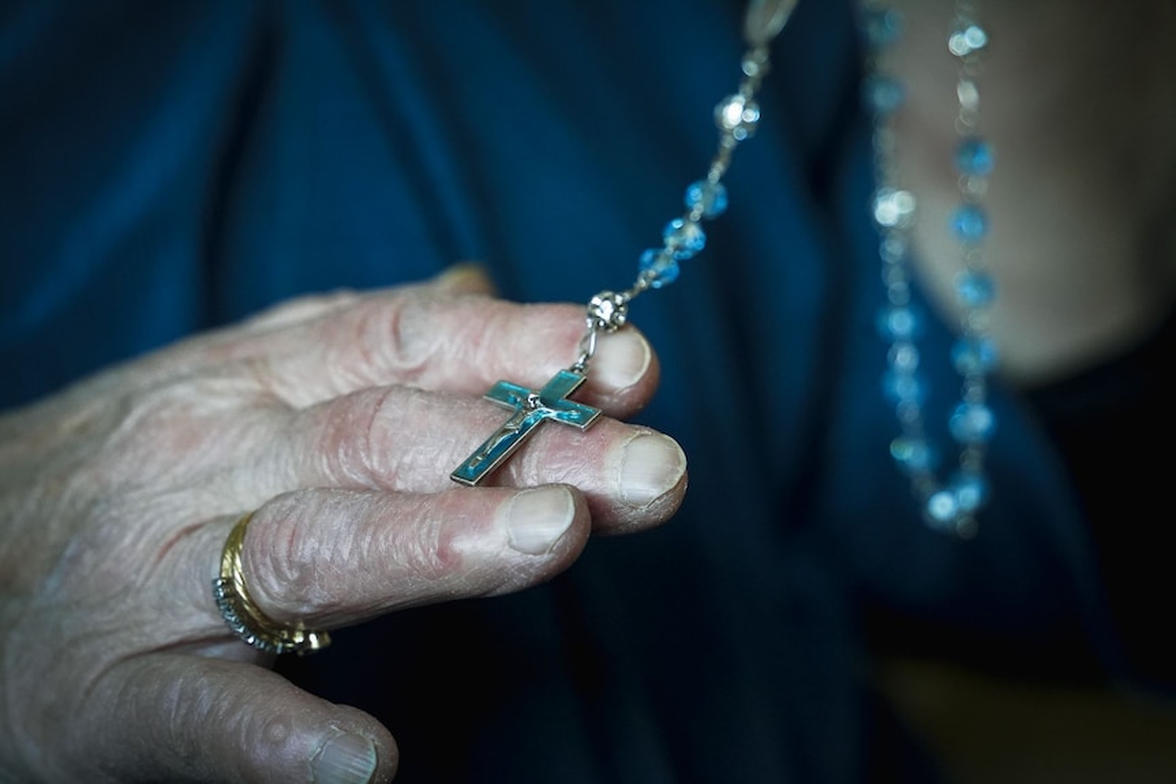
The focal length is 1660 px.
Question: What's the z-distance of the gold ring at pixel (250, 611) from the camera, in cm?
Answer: 27.0

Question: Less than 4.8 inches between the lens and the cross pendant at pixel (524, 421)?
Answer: no

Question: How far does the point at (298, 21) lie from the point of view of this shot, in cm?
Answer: 37.7

